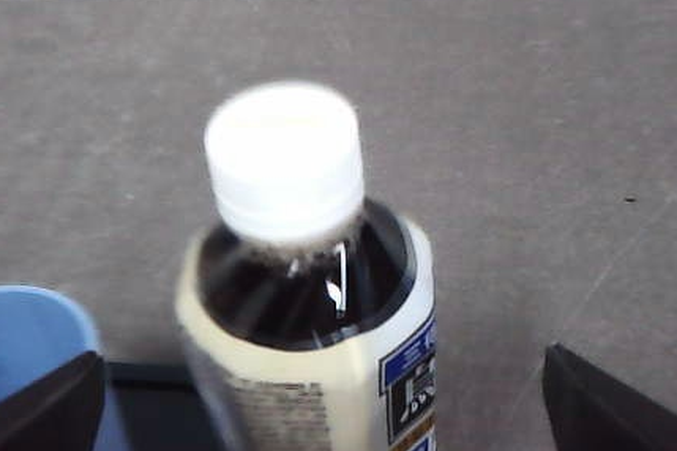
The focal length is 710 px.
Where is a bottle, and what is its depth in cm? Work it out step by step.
Position in the image: (305, 294)
Edges: (177, 310), (433, 310)
Span in pixels = 433 − 177 = 256 px
Real span ≈ 5.6 cm
Depth = focal length × real span ÷ span in pixels = 710 × 5.6 ÷ 256 = 15.5 cm
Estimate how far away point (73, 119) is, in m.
0.513
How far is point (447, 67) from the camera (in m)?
0.531
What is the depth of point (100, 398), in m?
0.121
